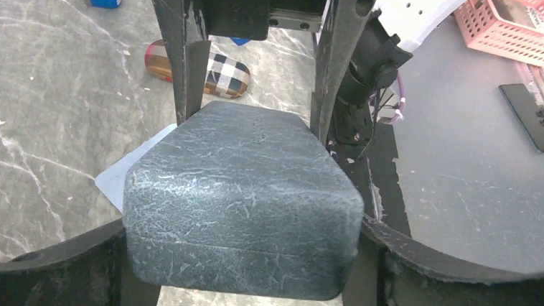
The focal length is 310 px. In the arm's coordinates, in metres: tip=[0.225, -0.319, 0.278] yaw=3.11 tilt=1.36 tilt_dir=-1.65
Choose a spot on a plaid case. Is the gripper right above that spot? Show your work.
Plaid case: at (227, 78)
Going straight down, the gripper lands at: (251, 201)
Offset right in the picture ≈ -0.002 m
Offset up in the picture ≈ 0.273 m
Picture right, in the arm's axes = (cos(yaw), sin(yaw)) = (cos(3.11), sin(3.11)) = (-1.000, 0.032)
Picture up, in the arm's axes = (-sin(yaw), cos(yaw)) = (-0.032, -1.000)
Move = offset right · picture right + offset up · picture up = -0.002 · (-1.000, 0.032) + 0.273 · (-0.032, -1.000) = (-0.007, -0.273) m
New position = tip + move = (0.225, -0.319) + (-0.007, -0.273) = (0.218, -0.592) m
Length of the move = √((-0.007)² + (-0.273)²) = 0.273 m
Lined up (within 0.02 m)? 0.273 ≥ 0.02, so no
